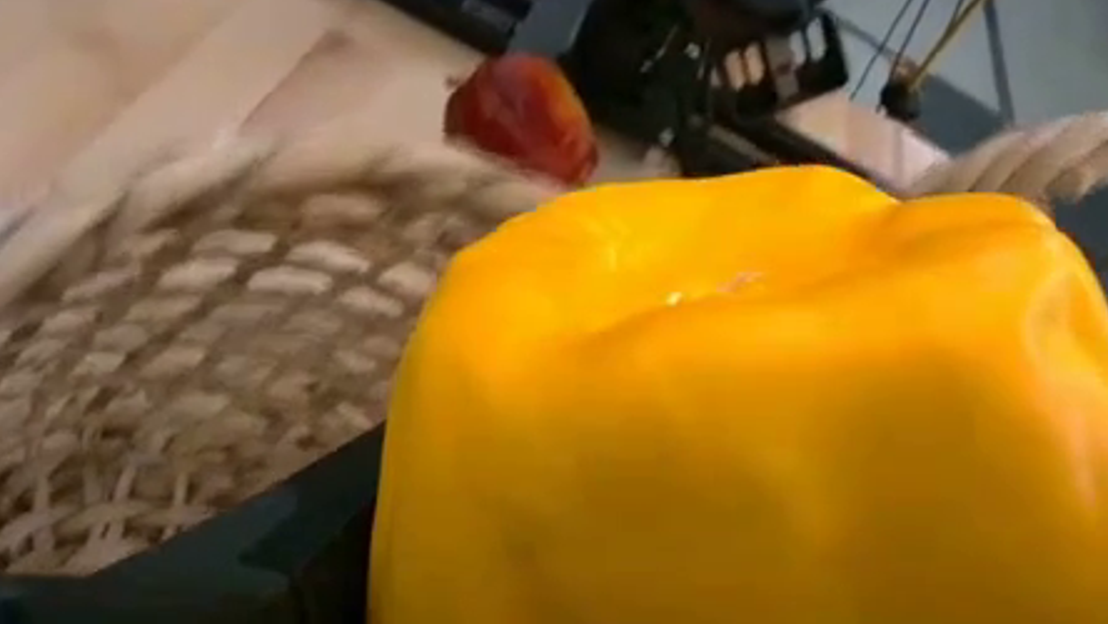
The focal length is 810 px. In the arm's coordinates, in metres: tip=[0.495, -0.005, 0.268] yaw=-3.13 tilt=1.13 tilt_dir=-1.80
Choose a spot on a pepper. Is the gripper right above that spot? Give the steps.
Pepper: pixel (757, 438)
Going straight down, the gripper lands at: (726, 403)
Offset right in the picture ≈ -0.021 m, ignoring height (the point only appears right of the landing spot because of the viewpoint)
Offset up in the picture ≈ -0.028 m
Picture right, in the arm's axes = (cos(yaw), sin(yaw)) = (cos(-3.13), sin(-3.13)) = (-1.000, -0.012)
Picture up, in the arm's axes = (-sin(yaw), cos(yaw)) = (0.012, -1.000)
Move = offset right · picture right + offset up · picture up = -0.021 · (-1.000, -0.012) + (-0.028) · (0.012, -1.000) = (0.021, 0.028) m
Goal = tip + move = (0.495, -0.005) + (0.021, 0.028) = (0.516, 0.023) m
Length of the move = √(0.021² + 0.028²) = 0.035 m
Lined up (within 0.02 m)? 0.035 ≥ 0.02, so no
